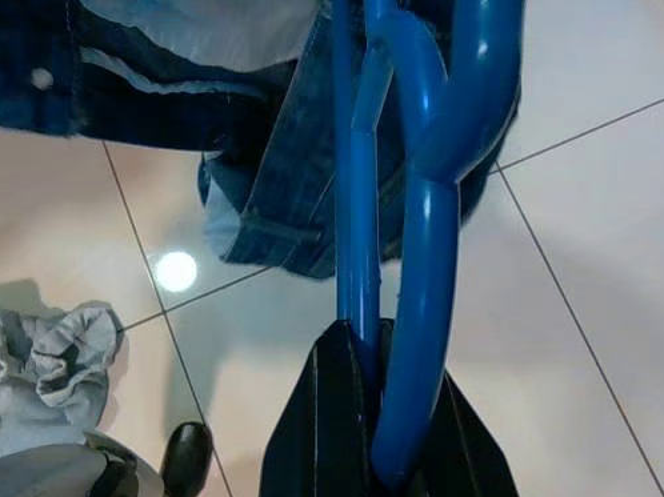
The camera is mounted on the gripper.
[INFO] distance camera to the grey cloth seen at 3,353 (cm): 72.9
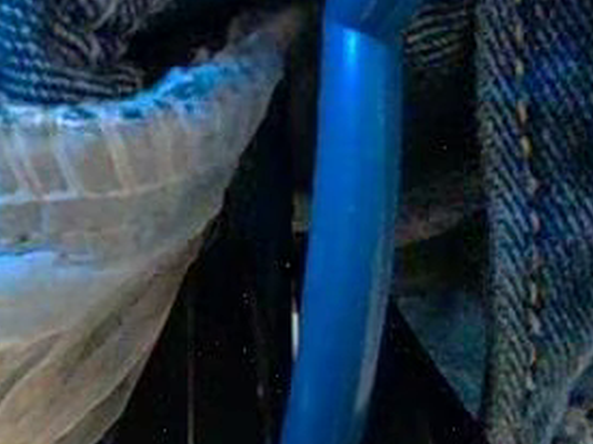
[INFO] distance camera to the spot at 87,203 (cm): 6.1
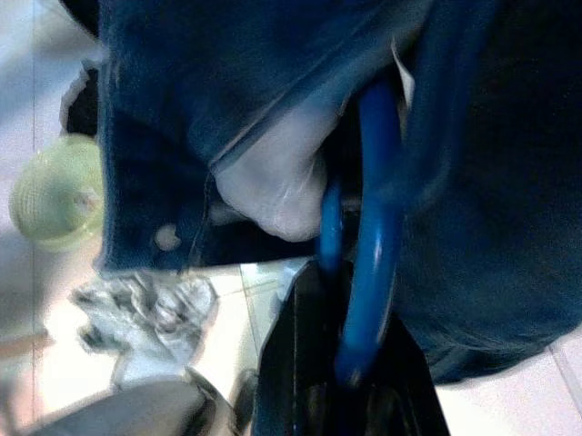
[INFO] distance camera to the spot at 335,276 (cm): 8.3
